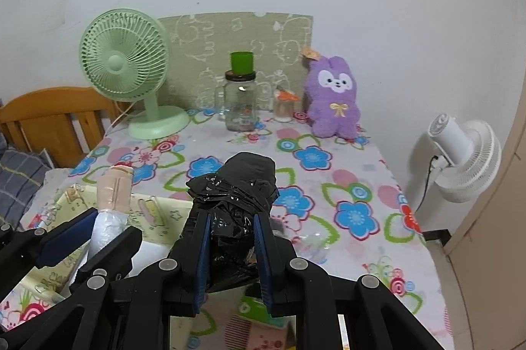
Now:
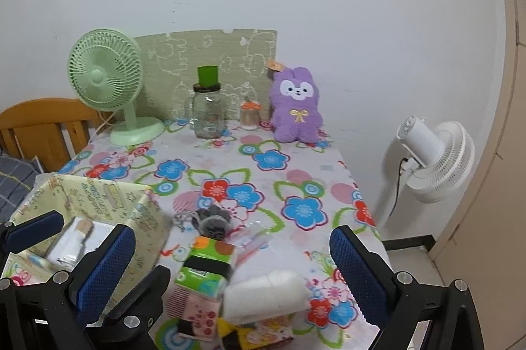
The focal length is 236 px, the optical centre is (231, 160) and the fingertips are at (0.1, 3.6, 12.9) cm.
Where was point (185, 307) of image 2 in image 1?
[248, 339]
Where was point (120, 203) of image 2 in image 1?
[160, 221]
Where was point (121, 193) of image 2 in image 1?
[162, 211]
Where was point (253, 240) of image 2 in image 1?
[313, 255]
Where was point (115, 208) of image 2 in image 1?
[153, 226]
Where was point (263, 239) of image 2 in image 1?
[323, 253]
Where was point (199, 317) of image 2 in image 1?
[264, 348]
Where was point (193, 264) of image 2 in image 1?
[256, 292]
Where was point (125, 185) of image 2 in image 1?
[166, 201]
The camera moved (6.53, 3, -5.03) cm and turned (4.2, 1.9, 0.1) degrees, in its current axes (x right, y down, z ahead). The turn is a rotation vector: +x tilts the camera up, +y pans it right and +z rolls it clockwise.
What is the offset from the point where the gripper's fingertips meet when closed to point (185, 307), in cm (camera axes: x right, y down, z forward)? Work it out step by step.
Same point in image 1: (248, 339)
Lens distortion: too large to triangulate
Depth: about 23.1 cm
Right of the camera: about -5.3 cm
Down from the camera: about 17.1 cm
Offset = (right, down, depth) - fingertips = (-5.3, 17.1, 23.1) - (0.1, 3.6, 12.9) = (-5.4, 13.5, 10.2) cm
If I closed now, would that point be between the fingertips? no
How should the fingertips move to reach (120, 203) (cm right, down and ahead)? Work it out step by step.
Same point in image 1: (160, 221)
Lens distortion: significant, but it mostly cancels in the depth
Corrected for the turn = (160, 221) rotated by (-4.2, -1.9, -0.1) degrees = (150, 241)
Parallax in y = 241 - 203 = 38 px
Pixels from centre = 241 - 160 = 81 px
Depth = (focal length * move down - pixels from centre * move ahead) / parallax = (236 * 3 - 81 * (-5.03)) / 38 = (708 - (-407.43)) / 38 = 1115.43 / 38 = 29.4 cm
Right of the camera: about -15.2 cm
Down from the camera: about 5.9 cm
Offset = (right, down, depth) - fingertips = (-15.2, 5.9, 29.4) - (0.1, 3.6, 12.9) = (-15.3, 2.3, 16.5) cm
If I closed now, would that point be between the fingertips? no
